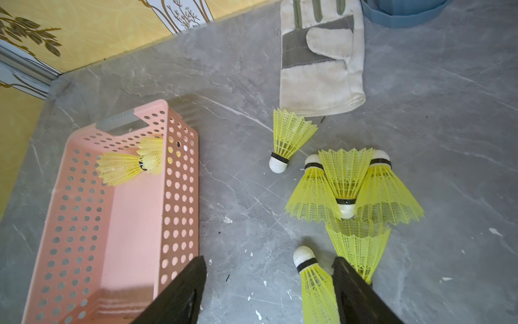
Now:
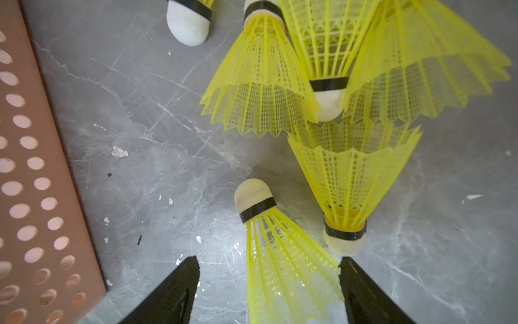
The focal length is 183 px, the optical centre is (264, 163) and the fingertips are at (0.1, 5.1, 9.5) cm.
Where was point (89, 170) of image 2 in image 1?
[208, 228]
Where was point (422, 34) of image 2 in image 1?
[387, 189]
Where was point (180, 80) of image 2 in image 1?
[267, 186]
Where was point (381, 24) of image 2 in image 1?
[369, 179]
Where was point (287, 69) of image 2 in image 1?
[325, 193]
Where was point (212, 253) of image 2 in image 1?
[272, 295]
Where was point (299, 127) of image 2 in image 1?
[331, 219]
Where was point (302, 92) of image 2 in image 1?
[332, 203]
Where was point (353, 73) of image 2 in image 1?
[358, 198]
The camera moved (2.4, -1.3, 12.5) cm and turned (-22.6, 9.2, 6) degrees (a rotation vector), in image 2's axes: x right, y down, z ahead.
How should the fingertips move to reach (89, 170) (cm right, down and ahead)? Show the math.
In image 1: (208, 228)
Lens distortion: small
Corrected for the turn = (208, 228) rotated by (22.6, -9.2, -6) degrees = (182, 162)
Disparity in x = 182 - 89 = 93 px
Pixels from centre = 182 - 264 = -82 px
Depth = (focal length * move right - pixels from centre * move ahead) / disparity = (183 * 2.4 - (-82) * 12.5) / 93 = (439.2 - (-1025)) / 93 = 1464.2 / 93 = 15.7 cm
Right of the camera = (x - centre x) * depth / focal length = (89 - 264) * 15.7 / 183 = -15.0 cm
Down from the camera = (y - centre y) * depth / focal length = (170 - 163) * 15.7 / 183 = 0.6 cm
Offset = (right, down, depth) - fingertips = (-15.0, 0.6, 15.7) - (0.1, 5.1, 9.5) = (-15.1, -4.5, 6.2) cm
If I closed now, would that point be between the fingertips? no
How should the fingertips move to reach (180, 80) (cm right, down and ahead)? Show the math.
In image 1: (267, 186)
Lens distortion: small
Corrected for the turn = (267, 186) rotated by (22.6, -9.2, -6) degrees = (235, 113)
Disparity in x = 235 - 180 = 55 px
Pixels from centre = 235 - 264 = -29 px
Depth = (focal length * move right - pixels from centre * move ahead) / disparity = (183 * 2.4 - (-29) * 12.5) / 55 = (439.2 - (-362.5)) / 55 = 801.7 / 55 = 14.6 cm
Right of the camera: about -6.7 cm
Down from the camera: about -6.2 cm
Offset = (right, down, depth) - fingertips = (-6.7, -6.2, 14.6) - (0.1, 5.1, 9.5) = (-6.8, -11.3, 5.1) cm
If I closed now, would that point be between the fingertips? no
